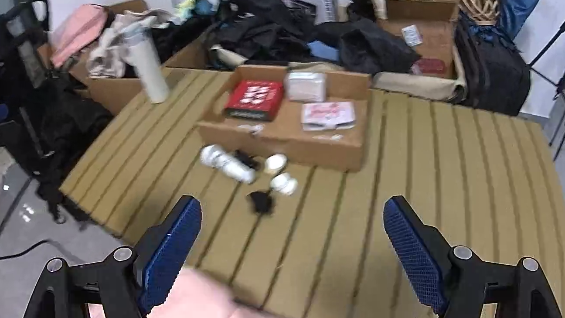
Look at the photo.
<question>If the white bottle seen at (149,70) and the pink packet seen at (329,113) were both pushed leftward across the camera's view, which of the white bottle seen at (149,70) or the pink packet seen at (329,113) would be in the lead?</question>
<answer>The white bottle.</answer>
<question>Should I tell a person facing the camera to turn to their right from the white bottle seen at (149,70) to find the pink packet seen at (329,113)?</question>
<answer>No.</answer>
